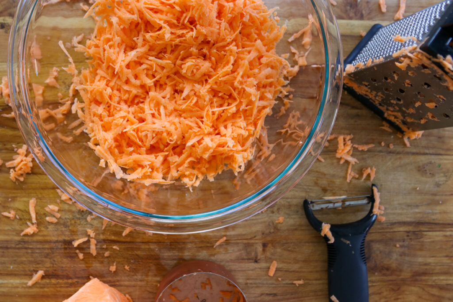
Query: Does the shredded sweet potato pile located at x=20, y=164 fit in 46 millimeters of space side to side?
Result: Yep.
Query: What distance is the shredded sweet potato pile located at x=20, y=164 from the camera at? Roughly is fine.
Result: 45 centimeters.
